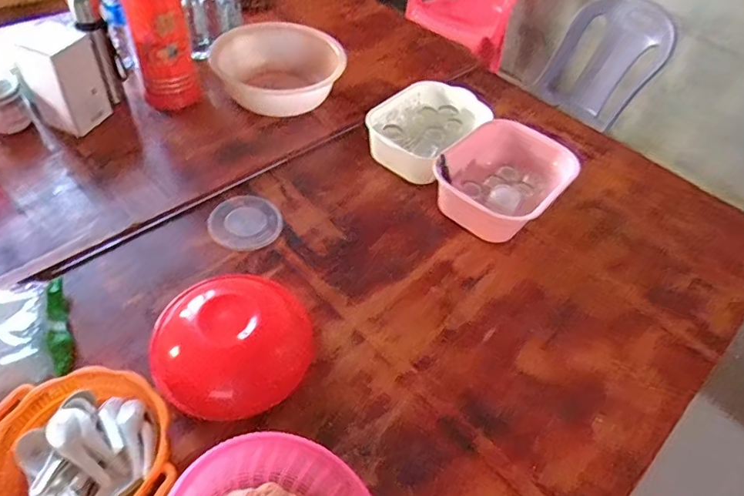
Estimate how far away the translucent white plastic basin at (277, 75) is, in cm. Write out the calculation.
Endpoints: (207, 60), (347, 60)
Actual span ≈ 35.8 cm
Span in pixels = 347 - 207 = 140 px
Focal length ≈ 500 px
Depth = focal length * actual span / span in pixels = 500 * 35.8 / 140 = 127.9 cm
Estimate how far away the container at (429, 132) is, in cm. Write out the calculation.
Endpoints: (464, 88), (386, 169)
Actual span ≈ 26.6 cm
Span in pixels = sqrt((464 - 386)^2 + (169 - 88)^2) = 112 px
Depth = focal length * actual span / span in pixels = 500 * 26.6 / 112 = 118.8 cm
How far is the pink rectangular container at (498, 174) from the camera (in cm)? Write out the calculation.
Endpoints: (453, 221), (542, 133)
Actual span ≈ 27.3 cm
Span in pixels = sqrt((542 - 453)^2 + (221 - 133)^2) = 125 px
Depth = focal length * actual span / span in pixels = 500 * 27.3 / 125 = 109.2 cm
